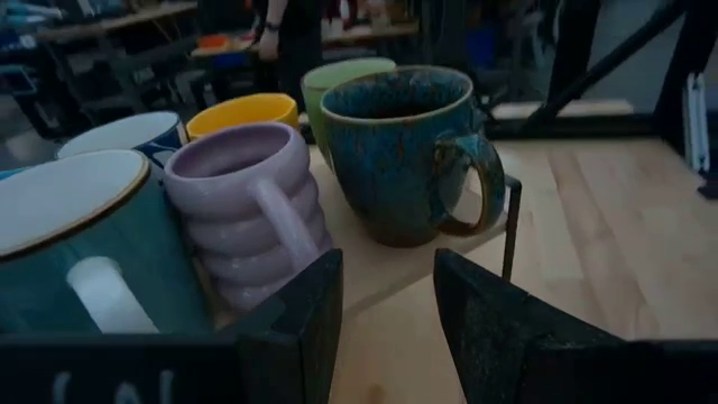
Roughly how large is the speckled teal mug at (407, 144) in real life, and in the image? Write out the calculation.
Actual size ≈ 12.9 cm
Edges: (388, 71), (433, 237)
Apparent size = sqrt((433 - 388)^2 + (237 - 71)^2) = 172 px
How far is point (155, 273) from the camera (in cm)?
17.7
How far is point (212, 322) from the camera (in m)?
0.24
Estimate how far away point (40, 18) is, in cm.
323.1
